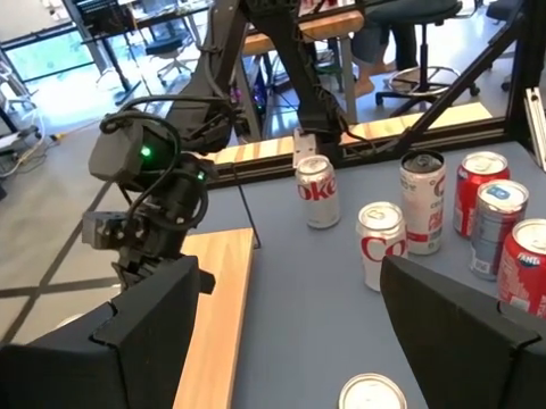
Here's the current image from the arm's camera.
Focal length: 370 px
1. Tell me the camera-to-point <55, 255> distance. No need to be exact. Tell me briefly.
The camera is 2.1 m from point <55, 255>.
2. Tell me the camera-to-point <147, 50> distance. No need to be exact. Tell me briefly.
The camera is 4.4 m from point <147, 50>.
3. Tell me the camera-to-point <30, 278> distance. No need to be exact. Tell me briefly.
The camera is 2.0 m from point <30, 278>.
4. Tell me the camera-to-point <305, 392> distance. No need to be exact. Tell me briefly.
The camera is 0.4 m from point <305, 392>.
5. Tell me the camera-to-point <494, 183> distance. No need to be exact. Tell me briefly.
The camera is 0.5 m from point <494, 183>.
